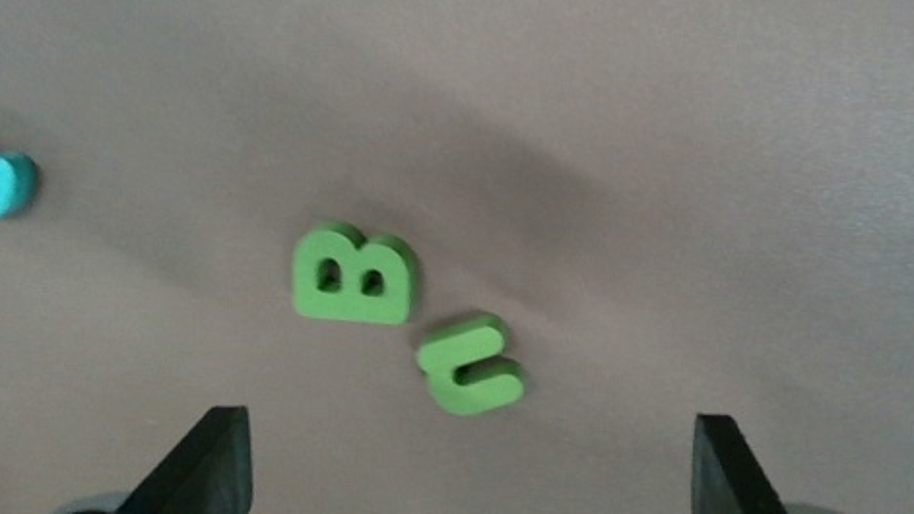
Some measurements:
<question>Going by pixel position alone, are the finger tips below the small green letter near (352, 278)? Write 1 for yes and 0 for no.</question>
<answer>1</answer>
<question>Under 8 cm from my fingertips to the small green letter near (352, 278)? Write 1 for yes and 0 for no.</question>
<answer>1</answer>
